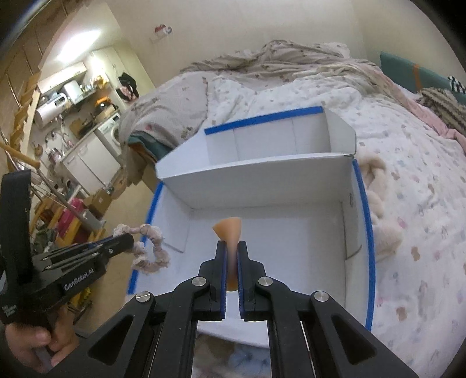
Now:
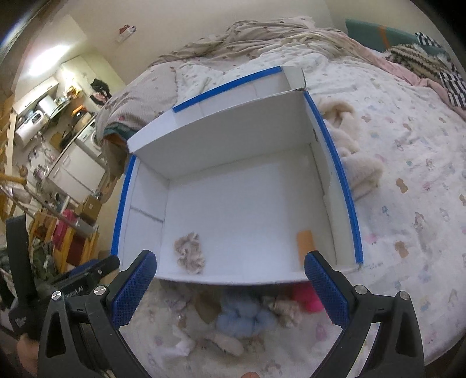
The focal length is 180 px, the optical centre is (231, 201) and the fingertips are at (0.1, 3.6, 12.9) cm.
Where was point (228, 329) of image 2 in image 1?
[238, 369]
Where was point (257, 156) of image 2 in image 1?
[288, 206]
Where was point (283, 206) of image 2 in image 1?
[306, 263]
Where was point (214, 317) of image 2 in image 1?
[226, 356]
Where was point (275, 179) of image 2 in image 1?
[302, 233]
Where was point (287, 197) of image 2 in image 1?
[311, 254]
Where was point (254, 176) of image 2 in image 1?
[282, 227]
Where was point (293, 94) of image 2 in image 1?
[342, 159]
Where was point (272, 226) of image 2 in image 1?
[293, 281]
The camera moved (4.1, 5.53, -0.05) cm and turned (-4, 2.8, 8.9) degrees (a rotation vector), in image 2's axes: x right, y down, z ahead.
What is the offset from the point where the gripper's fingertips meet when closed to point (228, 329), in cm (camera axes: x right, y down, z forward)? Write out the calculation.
In image 1: (238, 369)
Lens distortion: too large to triangulate
Estimated depth ≈ 19.0 cm
Right of the camera ≈ -0.4 cm
Down from the camera ≈ 16.7 cm
Offset = (right, down, depth) − fingertips = (-0.4, 16.7, 19.0) − (0.1, 3.6, 12.9) = (-0.5, 13.1, 6.1) cm
Between the fingers? no
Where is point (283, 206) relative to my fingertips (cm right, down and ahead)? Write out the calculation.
In image 1: (306, 263)
Lens distortion: too large to triangulate
Estimated depth ≈ 27.6 cm
Right of the camera ≈ 8.2 cm
Down from the camera ≈ 0.7 cm
Offset = (right, down, depth) − fingertips = (8.2, 0.7, 27.6) − (0.1, 3.6, 12.9) = (8.1, -2.9, 14.7) cm
Between the fingers? no
